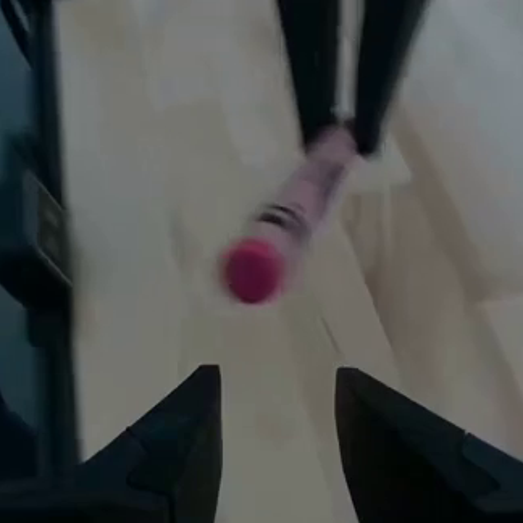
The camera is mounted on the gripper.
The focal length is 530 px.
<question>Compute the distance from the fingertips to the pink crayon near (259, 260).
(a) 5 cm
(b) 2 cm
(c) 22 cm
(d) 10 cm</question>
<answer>(a) 5 cm</answer>
